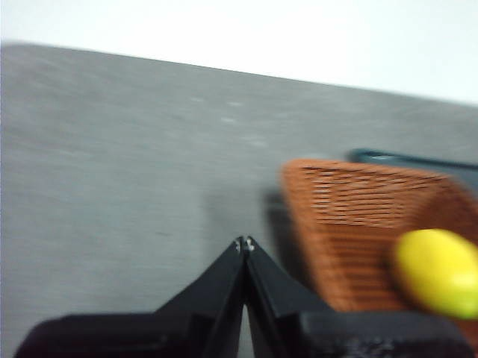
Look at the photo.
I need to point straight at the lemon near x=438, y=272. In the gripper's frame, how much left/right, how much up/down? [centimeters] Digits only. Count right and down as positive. [13.7, 7.4]
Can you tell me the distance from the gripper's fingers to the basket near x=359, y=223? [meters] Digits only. 0.237
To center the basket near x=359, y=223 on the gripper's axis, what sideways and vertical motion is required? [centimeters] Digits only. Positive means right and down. [11.5, 8.8]
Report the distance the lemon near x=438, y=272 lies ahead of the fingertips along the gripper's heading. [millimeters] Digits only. 87
